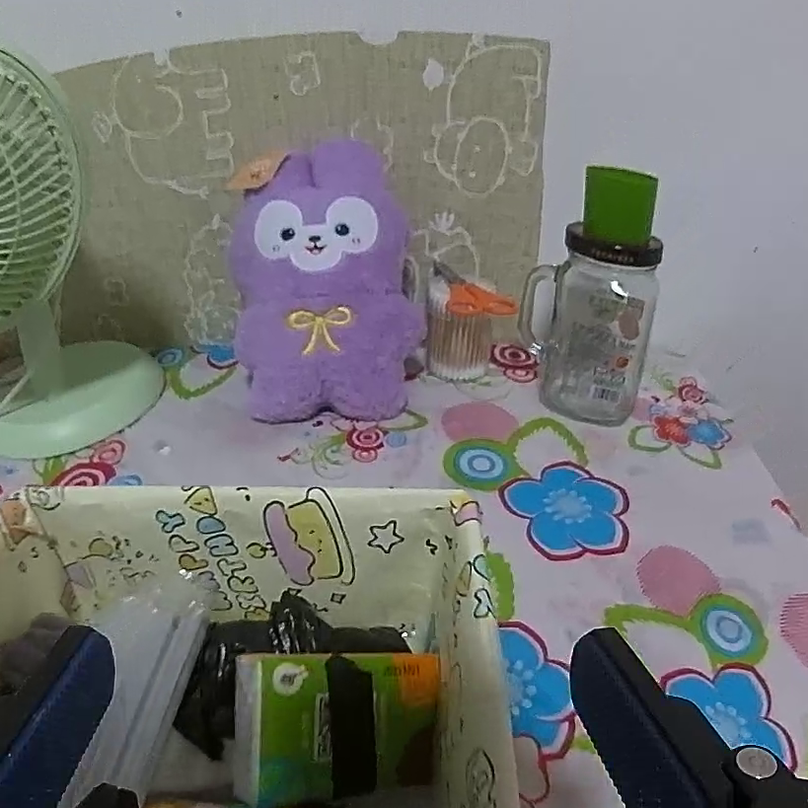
**Question:** Is the width of the purple plush toy above 12 inches? Write 1 for yes and 0 for no.
**Answer:** 0

**Question:** distance from camera to the purple plush toy?
**Answer:** 16.5 inches.

